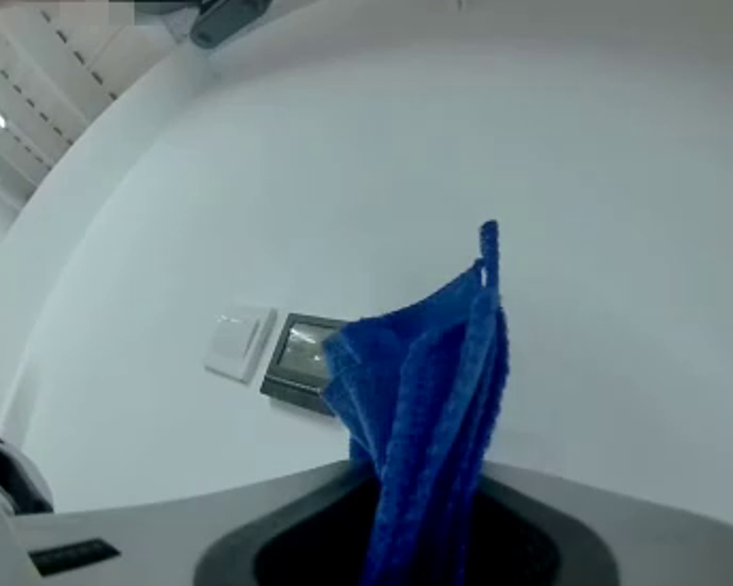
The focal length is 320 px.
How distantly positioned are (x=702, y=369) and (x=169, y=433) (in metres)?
0.523

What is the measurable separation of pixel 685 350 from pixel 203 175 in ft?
2.696

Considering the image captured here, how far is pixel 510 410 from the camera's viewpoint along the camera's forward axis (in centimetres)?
20.1

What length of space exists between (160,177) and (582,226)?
3.214ft

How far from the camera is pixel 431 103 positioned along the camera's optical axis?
1.466 feet

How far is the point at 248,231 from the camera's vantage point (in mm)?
469

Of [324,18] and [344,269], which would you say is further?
[324,18]

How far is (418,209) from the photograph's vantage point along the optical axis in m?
0.346

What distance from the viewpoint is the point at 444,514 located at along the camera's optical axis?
0.073m

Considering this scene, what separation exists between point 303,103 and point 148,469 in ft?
2.277

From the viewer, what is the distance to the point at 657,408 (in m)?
0.148

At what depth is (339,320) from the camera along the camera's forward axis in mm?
308

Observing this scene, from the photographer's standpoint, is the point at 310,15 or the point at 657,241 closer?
the point at 657,241

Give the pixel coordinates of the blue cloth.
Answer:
(427, 380)

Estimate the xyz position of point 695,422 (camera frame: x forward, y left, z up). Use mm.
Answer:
(128, -203, -83)

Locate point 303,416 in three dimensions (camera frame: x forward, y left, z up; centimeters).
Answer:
(28.2, 5.9, -11.1)

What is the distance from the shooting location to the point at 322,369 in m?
0.284

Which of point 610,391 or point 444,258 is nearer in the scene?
point 610,391
